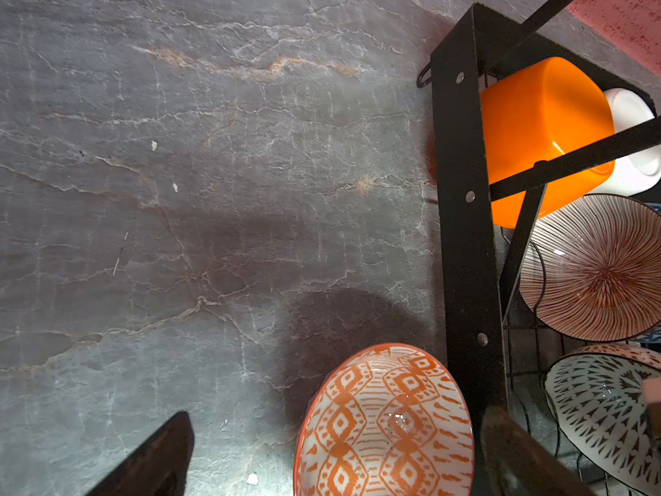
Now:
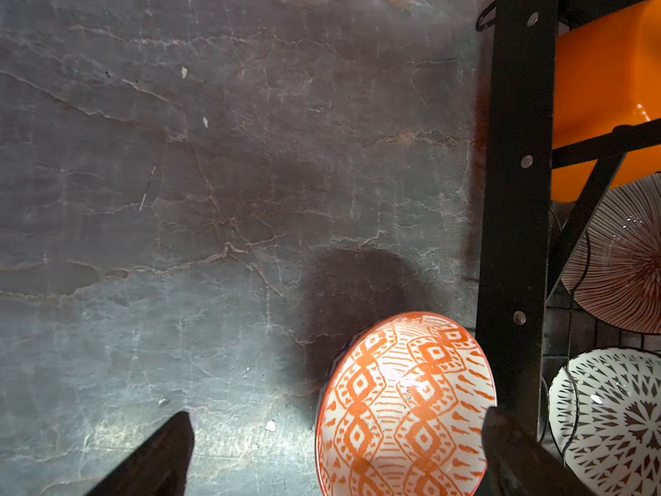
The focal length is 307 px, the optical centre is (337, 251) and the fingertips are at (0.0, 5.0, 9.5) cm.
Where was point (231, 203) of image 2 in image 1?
[202, 259]
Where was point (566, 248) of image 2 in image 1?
[512, 270]
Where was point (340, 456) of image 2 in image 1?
out of view
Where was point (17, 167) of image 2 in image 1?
out of view
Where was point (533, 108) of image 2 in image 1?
[469, 151]
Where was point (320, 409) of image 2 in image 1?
[299, 453]
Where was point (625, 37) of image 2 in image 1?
[534, 89]
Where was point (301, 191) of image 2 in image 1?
[269, 241]
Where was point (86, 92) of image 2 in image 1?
[61, 171]
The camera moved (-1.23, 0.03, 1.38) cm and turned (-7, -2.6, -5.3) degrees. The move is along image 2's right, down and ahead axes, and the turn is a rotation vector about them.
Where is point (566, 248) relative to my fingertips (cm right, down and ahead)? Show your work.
Same point in image 1: (512, 270)
Lens distortion: small
Corrected for the turn = (512, 270) rotated by (7, 2.6, 5.3) degrees = (529, 250)
Parallax in x = 529 − 566 = -37 px
Pixels from centre = 529 − 337 = 192 px
Depth = (focal length × move right − pixels from centre × move ahead) ÷ parallax = (307 × (-1.23) − 192 × 1.38) ÷ (-37) = (-377.61 − 264.96) ÷ (-37) = -642.57 ÷ (-37) = 17.4 cm
Right of the camera = (x − centre x) × depth ÷ focal length = (566 − 337) × 17.4 ÷ 307 = 13.0 cm
Down from the camera = (y − centre y) × depth ÷ focal length = (248 − 251) × 17.4 ÷ 307 = -0.2 cm
Offset = (right, down, depth) − fingertips = (13.0, -0.2, 17.4) − (0.0, 5.0, 9.5) = (13.0, -5.2, 7.9) cm
Would the fingertips close on that exact spot? no
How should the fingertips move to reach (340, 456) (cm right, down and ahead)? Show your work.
Same point in image 1: out of view, so can't triangulate
Estimated depth ≈ 18.4 cm
Right of the camera ≈ 0.2 cm
Down from the camera ≈ 11.5 cm
Offset = (right, down, depth) − fingertips = (0.2, 11.5, 18.4) − (0.0, 5.0, 9.5) = (0.2, 6.5, 8.9) cm
Would the fingertips close on that exact spot? no
